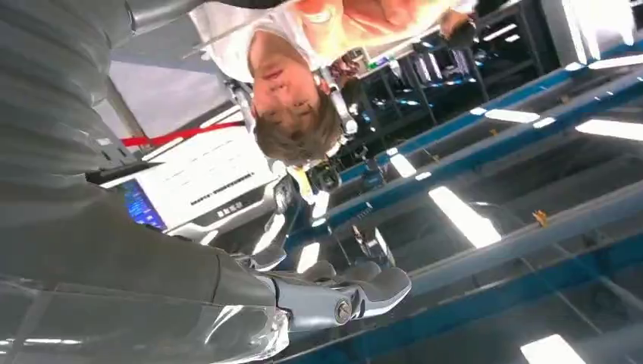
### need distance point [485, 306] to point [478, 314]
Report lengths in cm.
around 7.2 centimetres

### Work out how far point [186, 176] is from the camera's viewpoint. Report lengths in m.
around 6.106 metres

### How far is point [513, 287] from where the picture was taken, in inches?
around 81.9 inches

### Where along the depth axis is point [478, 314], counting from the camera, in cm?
around 216.4 centimetres

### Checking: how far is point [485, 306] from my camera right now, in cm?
around 214.0 centimetres

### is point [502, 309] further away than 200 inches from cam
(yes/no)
no

